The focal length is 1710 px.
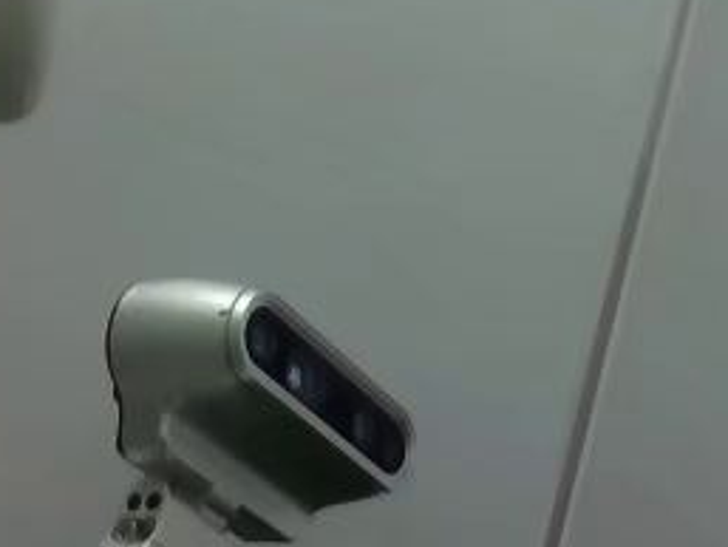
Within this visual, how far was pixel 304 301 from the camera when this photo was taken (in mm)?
680

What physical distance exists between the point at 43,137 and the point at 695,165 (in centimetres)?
26.0

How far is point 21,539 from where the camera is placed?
0.67 metres

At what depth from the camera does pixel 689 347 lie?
2.287ft

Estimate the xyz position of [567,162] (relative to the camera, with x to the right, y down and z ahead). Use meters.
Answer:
(0.082, -0.045, 0.689)

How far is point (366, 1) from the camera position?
26.82 inches

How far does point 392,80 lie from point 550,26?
0.225ft

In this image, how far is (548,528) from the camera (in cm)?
69.2

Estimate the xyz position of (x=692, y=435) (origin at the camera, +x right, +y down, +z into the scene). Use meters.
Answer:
(0.135, 0.066, 0.699)

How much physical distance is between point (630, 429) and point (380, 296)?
0.12 metres

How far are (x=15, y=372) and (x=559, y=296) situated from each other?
8.43 inches

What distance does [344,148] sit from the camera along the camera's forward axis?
681 millimetres

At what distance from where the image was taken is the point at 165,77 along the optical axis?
67.5 cm

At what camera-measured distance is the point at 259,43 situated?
677 millimetres

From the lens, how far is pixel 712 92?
0.69 metres

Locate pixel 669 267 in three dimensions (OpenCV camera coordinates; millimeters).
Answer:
(125, -2, 695)

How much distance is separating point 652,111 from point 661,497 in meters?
0.16
